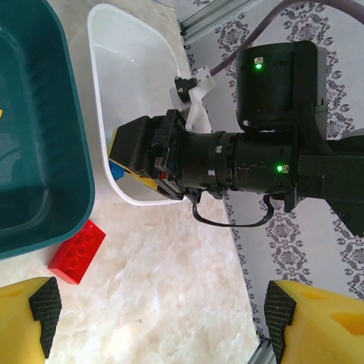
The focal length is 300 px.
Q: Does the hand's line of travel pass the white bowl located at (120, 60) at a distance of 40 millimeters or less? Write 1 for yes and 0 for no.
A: 0
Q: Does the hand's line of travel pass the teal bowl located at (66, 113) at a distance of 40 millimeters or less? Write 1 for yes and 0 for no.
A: 0
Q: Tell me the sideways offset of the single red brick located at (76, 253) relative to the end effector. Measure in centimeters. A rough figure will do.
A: 9 centimeters to the left.
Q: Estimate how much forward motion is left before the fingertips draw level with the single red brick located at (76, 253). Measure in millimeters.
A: About 180 millimeters.
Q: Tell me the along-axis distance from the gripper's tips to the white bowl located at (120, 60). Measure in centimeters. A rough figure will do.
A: About 41 centimeters.
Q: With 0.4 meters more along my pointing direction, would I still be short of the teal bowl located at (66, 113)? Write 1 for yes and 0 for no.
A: 0
